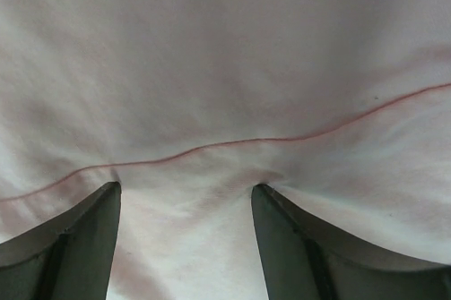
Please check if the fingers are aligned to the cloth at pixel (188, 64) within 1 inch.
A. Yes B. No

B.

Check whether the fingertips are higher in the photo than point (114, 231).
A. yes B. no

A.

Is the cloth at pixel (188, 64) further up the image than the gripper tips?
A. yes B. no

A.

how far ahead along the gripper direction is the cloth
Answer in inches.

0.4 inches.

